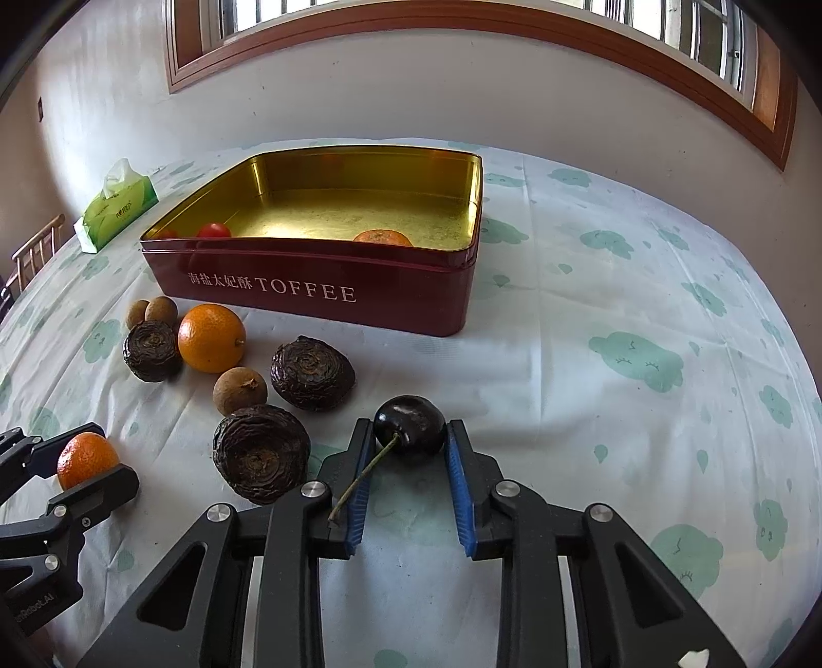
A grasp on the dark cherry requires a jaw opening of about 0.03 metres.
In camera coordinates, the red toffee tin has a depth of 0.15 metres.
